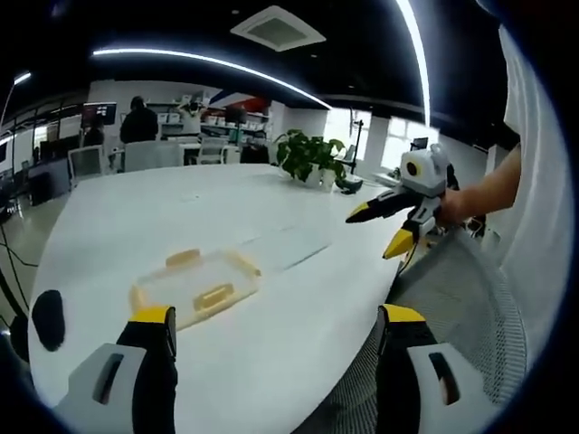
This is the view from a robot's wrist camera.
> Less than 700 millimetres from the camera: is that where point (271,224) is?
yes
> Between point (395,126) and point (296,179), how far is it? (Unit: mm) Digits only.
5300
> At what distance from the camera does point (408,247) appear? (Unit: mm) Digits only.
232
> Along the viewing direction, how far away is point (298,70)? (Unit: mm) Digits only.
3611
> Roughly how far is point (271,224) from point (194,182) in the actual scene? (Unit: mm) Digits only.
471
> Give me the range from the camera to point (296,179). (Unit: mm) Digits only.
1035
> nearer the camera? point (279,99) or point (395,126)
point (395,126)
